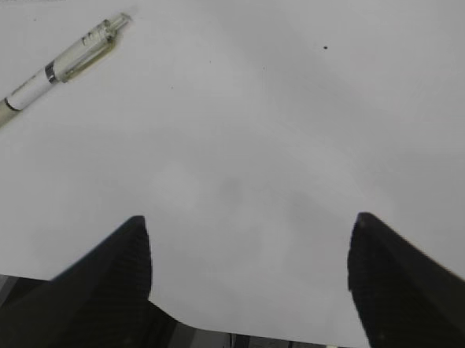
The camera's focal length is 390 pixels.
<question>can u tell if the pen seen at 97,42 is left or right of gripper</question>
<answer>left</answer>
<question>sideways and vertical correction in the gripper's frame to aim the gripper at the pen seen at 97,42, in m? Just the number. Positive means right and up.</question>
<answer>[-0.089, 0.032]</answer>
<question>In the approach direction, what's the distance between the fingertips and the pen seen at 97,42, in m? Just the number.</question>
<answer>0.147</answer>
